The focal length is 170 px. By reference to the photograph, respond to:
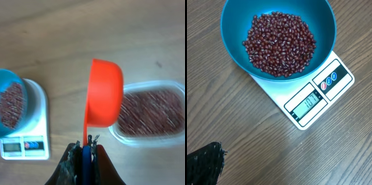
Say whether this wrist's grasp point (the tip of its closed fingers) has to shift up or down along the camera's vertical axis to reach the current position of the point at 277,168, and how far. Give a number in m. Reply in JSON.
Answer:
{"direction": "down", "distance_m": 0.107}

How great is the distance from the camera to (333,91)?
31.3cm

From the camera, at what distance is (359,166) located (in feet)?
1.006

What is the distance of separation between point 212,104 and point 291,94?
0.148 meters

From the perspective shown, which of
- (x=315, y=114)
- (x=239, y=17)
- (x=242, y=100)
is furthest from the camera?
(x=242, y=100)

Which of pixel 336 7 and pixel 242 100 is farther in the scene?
pixel 336 7

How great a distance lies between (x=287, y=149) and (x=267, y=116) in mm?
73

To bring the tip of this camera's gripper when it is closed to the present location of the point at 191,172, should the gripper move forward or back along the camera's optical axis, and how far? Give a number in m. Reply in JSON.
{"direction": "back", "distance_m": 0.017}

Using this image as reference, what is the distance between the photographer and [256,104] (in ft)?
1.081

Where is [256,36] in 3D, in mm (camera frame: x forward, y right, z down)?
(296, -38, -97)

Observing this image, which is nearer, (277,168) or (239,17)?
(239,17)

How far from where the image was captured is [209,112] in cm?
32.9

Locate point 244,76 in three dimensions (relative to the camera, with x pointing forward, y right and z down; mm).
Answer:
(338, -66, -30)

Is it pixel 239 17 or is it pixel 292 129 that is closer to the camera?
pixel 239 17

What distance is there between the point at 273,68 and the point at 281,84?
0.038 meters

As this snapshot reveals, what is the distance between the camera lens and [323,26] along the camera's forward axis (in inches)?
10.89

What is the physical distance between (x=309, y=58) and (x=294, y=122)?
0.120m

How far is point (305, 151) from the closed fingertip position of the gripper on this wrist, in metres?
0.236

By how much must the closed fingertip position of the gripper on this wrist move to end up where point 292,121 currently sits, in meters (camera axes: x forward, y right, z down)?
(0.212, 0.011, 0.019)

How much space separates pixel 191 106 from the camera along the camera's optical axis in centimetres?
33.2

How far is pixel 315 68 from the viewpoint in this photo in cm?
24.7

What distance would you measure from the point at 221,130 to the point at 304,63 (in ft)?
0.637

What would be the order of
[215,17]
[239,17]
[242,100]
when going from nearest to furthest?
[239,17], [242,100], [215,17]

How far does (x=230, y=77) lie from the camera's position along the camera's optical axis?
33.9cm

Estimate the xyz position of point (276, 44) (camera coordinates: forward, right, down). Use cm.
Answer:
(28.9, -0.5, -8.2)

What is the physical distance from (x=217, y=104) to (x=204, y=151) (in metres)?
0.259

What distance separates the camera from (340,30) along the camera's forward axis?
1.149 feet
